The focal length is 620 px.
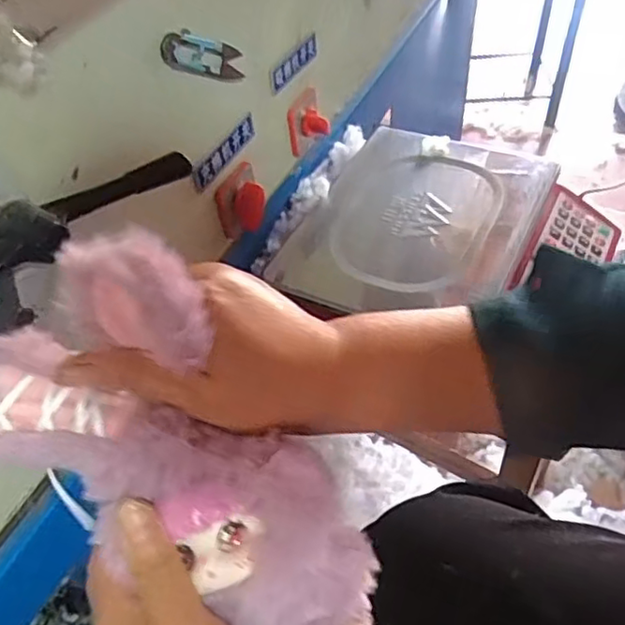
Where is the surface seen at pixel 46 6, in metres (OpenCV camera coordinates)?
(-0.156, -0.180, 0.366)

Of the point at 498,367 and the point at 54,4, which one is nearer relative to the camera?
the point at 498,367

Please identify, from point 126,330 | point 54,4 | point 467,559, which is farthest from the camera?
point 467,559

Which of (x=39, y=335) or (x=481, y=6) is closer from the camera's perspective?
(x=39, y=335)

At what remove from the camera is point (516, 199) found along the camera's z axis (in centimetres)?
66.6

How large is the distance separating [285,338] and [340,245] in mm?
397

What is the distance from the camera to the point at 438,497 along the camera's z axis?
463mm

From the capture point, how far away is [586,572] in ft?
1.292

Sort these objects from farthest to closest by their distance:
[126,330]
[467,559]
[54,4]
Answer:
[467,559], [54,4], [126,330]

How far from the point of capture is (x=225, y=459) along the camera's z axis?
0.264m

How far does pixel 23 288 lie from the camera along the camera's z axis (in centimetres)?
40.2

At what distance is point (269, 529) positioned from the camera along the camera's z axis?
0.258 meters

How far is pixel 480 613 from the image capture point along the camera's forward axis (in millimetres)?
391

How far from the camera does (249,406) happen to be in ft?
0.883

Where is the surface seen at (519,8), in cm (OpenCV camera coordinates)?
(51.4, -75.4, 153.3)

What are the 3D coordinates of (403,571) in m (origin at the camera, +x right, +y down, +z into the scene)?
(0.060, 0.170, 0.413)

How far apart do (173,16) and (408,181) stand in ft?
1.033

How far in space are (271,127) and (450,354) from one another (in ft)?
1.480

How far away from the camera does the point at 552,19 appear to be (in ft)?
5.062

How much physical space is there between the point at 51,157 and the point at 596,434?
36.4 centimetres

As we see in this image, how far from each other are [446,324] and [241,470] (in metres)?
0.117

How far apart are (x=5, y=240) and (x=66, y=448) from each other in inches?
6.23

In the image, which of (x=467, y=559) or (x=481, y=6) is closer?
(x=467, y=559)
